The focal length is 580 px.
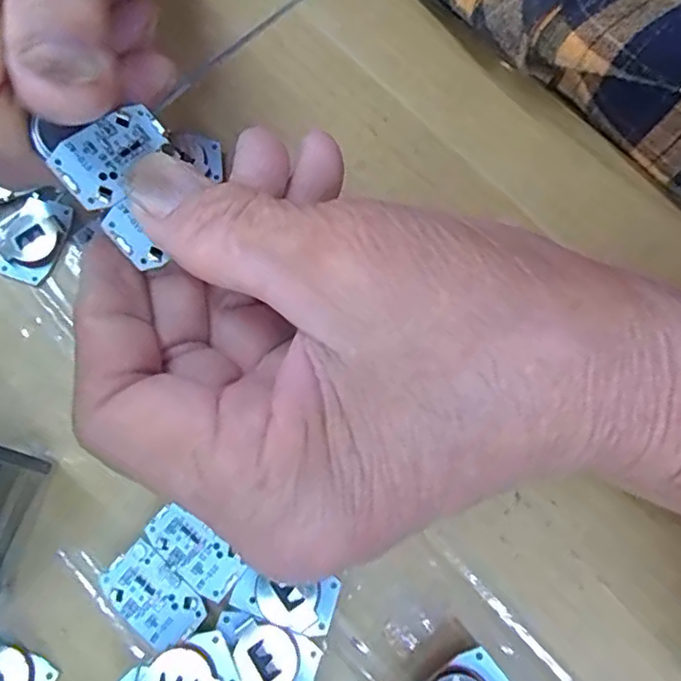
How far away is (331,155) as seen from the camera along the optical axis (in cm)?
14.8

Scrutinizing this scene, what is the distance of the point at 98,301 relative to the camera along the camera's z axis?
5.00 inches

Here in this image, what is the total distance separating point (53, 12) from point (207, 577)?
0.147 meters

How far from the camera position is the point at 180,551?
0.545ft

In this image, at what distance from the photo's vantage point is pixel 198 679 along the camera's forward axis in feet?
0.486

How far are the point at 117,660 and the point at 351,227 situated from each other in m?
0.143

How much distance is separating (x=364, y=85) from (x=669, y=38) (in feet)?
0.326

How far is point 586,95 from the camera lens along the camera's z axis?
0.213 metres

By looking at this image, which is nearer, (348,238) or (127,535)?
(348,238)

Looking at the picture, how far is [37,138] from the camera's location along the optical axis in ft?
0.417

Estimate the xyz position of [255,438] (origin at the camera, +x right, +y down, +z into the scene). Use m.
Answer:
(-0.016, 0.018, 0.104)

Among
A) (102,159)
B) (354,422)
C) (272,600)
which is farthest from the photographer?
(272,600)

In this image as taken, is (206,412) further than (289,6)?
No

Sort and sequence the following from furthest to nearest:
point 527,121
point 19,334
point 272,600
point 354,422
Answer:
point 527,121, point 19,334, point 272,600, point 354,422

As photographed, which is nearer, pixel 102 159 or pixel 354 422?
pixel 354 422

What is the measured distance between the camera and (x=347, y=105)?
0.700 ft

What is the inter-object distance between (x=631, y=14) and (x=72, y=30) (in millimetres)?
150

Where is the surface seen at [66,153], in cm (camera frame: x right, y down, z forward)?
(-6.4, -4.3, 12.8)

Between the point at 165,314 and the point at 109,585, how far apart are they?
0.083 m

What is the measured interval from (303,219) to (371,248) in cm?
1.7

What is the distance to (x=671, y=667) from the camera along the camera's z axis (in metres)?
0.175

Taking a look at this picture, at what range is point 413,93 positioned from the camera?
0.707 feet

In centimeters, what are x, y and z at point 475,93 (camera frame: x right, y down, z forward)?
(5.0, -9.3, 21.6)
